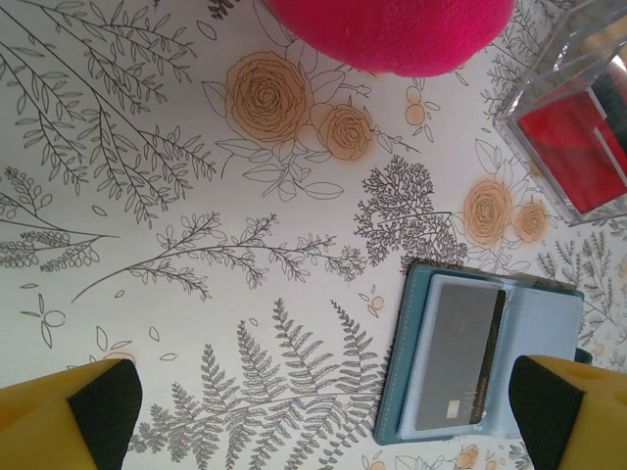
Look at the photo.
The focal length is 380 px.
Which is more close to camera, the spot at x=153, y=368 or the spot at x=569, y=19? The spot at x=153, y=368.
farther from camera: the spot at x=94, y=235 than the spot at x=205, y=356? No.
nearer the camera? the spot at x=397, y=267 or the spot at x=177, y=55 The spot at x=177, y=55.
